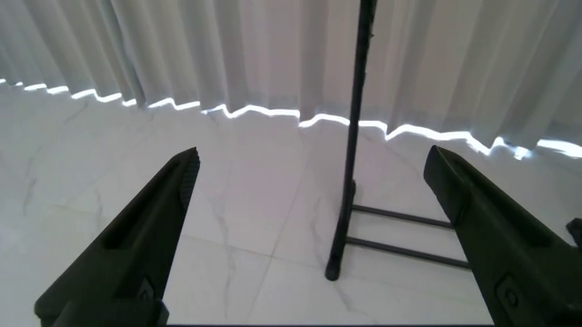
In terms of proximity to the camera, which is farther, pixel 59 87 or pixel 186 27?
pixel 59 87

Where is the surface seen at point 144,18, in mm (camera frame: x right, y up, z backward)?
(-686, 691, -1371)

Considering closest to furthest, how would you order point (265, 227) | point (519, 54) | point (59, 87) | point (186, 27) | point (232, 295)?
point (232, 295) → point (265, 227) → point (519, 54) → point (186, 27) → point (59, 87)

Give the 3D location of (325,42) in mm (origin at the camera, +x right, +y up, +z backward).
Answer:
(154, 548, -1308)

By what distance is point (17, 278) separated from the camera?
33.78 inches

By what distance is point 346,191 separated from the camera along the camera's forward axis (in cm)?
85.4

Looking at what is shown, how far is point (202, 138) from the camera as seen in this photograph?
4.528 ft

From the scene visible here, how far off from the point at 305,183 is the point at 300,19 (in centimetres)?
68.1

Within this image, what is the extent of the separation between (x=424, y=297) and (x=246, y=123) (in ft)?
3.496

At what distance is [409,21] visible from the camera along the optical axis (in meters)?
1.126

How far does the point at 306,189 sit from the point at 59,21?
1.581 metres

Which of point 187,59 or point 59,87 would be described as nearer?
point 187,59

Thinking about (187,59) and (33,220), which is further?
(187,59)

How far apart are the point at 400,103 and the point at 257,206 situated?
0.790 metres

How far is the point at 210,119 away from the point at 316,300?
1.056 metres

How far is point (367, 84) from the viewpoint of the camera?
4.389ft

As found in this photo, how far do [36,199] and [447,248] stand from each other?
1461 millimetres

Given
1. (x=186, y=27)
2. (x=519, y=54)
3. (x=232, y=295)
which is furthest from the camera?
(x=186, y=27)

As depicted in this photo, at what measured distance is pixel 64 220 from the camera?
1.025 meters

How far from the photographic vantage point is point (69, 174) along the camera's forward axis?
3.972 ft

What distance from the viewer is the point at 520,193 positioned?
3.525 feet

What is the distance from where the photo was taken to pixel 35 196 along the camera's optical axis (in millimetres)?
1118

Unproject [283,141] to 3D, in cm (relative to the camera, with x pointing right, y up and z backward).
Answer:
(-3.2, 11.2, -136.3)
